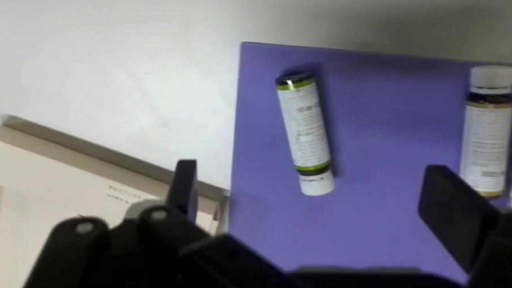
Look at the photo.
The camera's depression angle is 71 deg.
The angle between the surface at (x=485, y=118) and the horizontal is 28 deg.
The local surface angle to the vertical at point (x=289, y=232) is 89 deg.
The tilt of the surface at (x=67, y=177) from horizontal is 3 deg.
